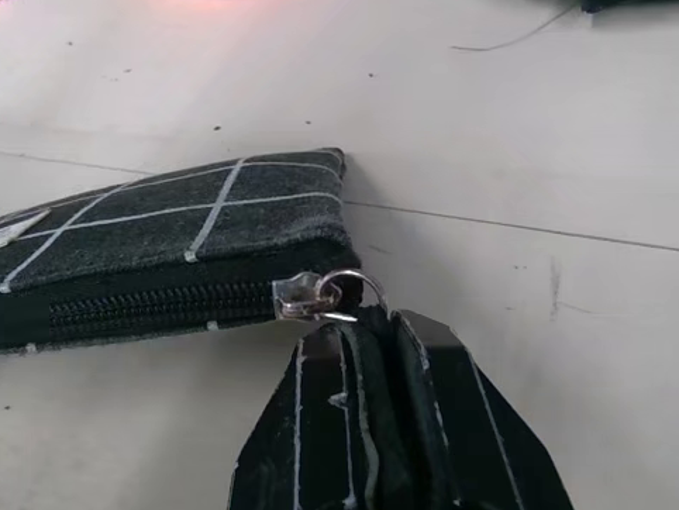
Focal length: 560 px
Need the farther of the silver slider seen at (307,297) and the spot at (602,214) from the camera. The spot at (602,214).
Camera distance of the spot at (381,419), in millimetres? 67 mm.
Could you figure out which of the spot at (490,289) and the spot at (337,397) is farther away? The spot at (490,289).
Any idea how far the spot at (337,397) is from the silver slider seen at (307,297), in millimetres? 33 mm.
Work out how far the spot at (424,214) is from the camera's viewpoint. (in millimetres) 200 mm.
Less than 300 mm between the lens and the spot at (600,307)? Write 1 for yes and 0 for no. 1
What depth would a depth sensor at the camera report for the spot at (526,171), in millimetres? 203 mm.
